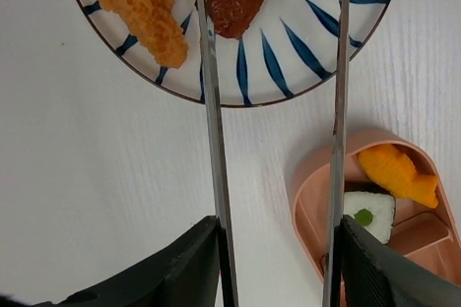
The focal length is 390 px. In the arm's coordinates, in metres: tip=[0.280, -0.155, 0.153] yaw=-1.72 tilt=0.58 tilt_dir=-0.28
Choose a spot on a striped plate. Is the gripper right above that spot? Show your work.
Striped plate: pixel (284, 56)
Spot straight below the gripper: (262, 147)
Error right in the picture ≈ 0.015 m
Error up in the picture ≈ 0.064 m
Picture right, in the arm's axes = (cos(yaw), sin(yaw)) = (cos(-1.72), sin(-1.72)) = (-0.149, -0.989)
Picture up, in the arm's axes = (-sin(yaw), cos(yaw)) = (0.989, -0.149)
Move = error right × picture right + error up × picture up = 0.015 × (-0.149, -0.989) + 0.064 × (0.989, -0.149) = (0.061, -0.024) m
Target = tip + move = (0.280, -0.155) + (0.061, -0.024) = (0.341, -0.179) m
Distance to move = √(0.061² + (-0.024)²) = 0.066 m
Lined up (within 0.02 m)? 0.066 ≥ 0.02, so no
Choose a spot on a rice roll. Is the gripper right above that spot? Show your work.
Rice roll: pixel (369, 209)
Spot straight below the gripper: (262, 147)
Error right in the picture ≈ 0.075 m
Error up in the picture ≈ -0.041 m
Picture right, in the arm's axes = (cos(yaw), sin(yaw)) = (cos(-1.72), sin(-1.72)) = (-0.149, -0.989)
Picture up, in the arm's axes = (-sin(yaw), cos(yaw)) = (0.989, -0.149)
Move = error right × picture right + error up × picture up = 0.075 × (-0.149, -0.989) + (-0.041) × (0.989, -0.149) = (-0.052, -0.068) m
Target = tip + move = (0.280, -0.155) + (-0.052, -0.068) = (0.228, -0.223) m
Distance to move = √((-0.052)² + (-0.068)²) = 0.086 m
Lined up (within 0.02 m)? 0.086 ≥ 0.02, so no
